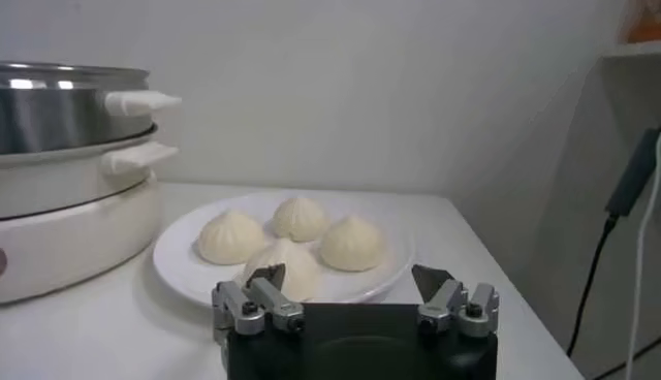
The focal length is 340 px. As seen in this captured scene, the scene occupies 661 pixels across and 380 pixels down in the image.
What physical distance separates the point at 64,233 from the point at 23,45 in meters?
0.54

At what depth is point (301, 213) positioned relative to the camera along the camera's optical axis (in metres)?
0.46

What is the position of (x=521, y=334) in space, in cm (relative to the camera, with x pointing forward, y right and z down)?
(31.9, 17.5, 13.1)

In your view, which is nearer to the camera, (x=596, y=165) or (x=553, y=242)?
(x=596, y=165)

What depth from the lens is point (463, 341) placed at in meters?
0.14

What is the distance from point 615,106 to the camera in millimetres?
601

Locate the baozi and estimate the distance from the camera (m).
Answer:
(352, 243), 0.384 m

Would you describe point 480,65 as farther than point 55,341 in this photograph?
Yes

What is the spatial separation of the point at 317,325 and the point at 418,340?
0.144ft

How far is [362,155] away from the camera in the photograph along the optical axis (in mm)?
664

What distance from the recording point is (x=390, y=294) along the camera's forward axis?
365mm

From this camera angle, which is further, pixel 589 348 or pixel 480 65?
pixel 589 348

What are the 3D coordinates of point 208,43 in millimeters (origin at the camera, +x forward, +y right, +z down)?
(614, -228, -271)

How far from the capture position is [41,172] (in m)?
0.31

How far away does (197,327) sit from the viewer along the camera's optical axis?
1.029ft

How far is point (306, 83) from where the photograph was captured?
624 mm

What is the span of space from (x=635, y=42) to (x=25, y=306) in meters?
0.90

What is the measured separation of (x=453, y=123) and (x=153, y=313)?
0.56 metres
